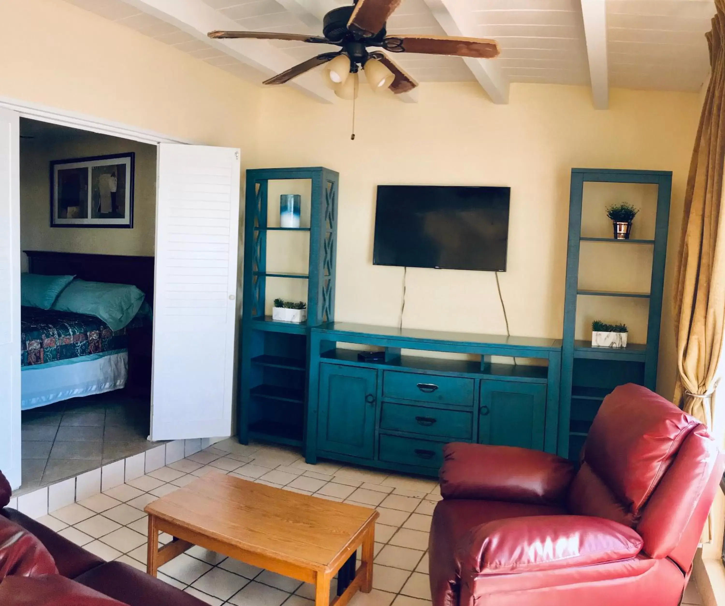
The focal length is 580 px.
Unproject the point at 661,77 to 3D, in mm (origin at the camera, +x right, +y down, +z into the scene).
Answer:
(1690, -1274, 3299)

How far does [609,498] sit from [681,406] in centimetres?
95

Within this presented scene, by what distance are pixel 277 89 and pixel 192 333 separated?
6.48ft

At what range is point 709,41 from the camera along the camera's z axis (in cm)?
254

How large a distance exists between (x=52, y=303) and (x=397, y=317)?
2.96 m

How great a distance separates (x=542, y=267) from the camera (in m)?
3.80

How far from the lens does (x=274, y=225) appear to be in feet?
14.7

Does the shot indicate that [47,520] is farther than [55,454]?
No

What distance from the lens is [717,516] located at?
8.20 feet

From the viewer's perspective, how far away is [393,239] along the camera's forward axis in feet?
13.3

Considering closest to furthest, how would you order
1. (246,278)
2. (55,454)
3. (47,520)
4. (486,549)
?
(486,549) < (47,520) < (55,454) < (246,278)

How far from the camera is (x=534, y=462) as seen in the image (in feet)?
7.83

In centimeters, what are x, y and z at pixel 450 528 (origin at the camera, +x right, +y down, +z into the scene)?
(32, 81, 210)

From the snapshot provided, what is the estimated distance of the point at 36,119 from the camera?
291 cm

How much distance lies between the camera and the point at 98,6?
297 cm

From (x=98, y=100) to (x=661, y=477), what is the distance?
3.17m

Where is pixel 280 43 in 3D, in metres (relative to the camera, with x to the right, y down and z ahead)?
(-0.49, -1.54, 3.47)

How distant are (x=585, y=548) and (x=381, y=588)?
111cm

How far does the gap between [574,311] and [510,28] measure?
1583mm

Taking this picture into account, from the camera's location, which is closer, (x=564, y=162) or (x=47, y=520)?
(x=47, y=520)

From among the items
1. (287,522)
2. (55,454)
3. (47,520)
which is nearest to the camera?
(287,522)

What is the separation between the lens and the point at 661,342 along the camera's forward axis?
3.59 meters

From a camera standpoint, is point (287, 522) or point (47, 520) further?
point (47, 520)
